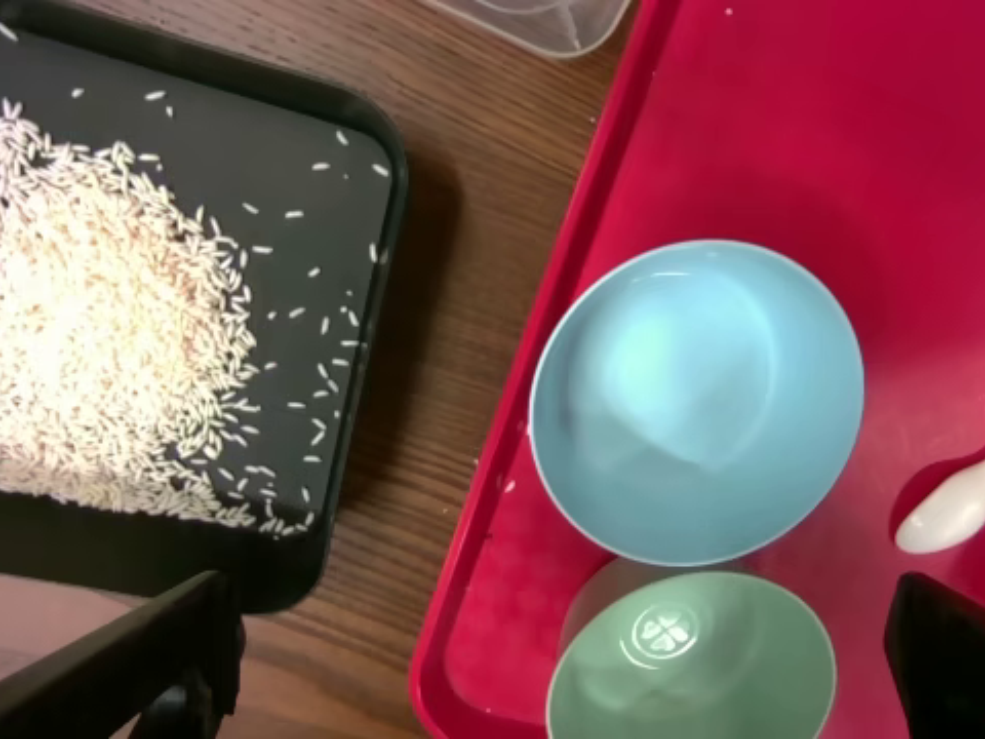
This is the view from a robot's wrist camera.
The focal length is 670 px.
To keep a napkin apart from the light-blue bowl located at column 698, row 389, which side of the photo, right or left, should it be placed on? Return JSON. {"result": "left"}
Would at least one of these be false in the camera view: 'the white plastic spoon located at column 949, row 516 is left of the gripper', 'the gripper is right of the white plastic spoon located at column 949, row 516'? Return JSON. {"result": "yes"}
